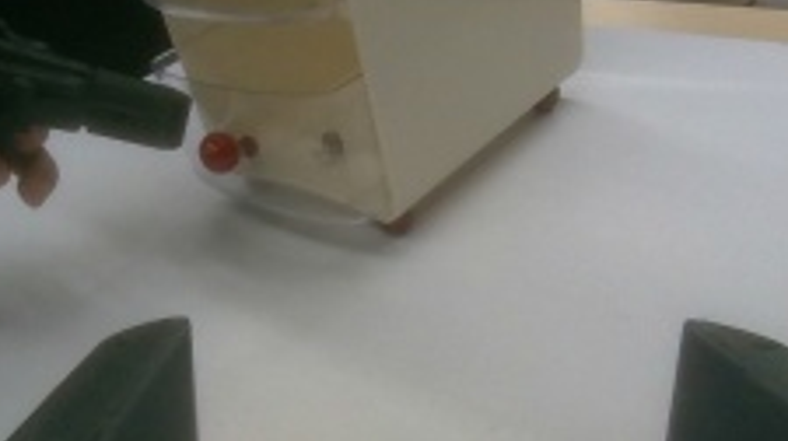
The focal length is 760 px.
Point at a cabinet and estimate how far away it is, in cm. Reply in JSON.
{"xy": [446, 19], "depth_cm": 30.2}
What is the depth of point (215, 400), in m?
0.281
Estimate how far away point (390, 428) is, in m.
0.253
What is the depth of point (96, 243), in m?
0.389
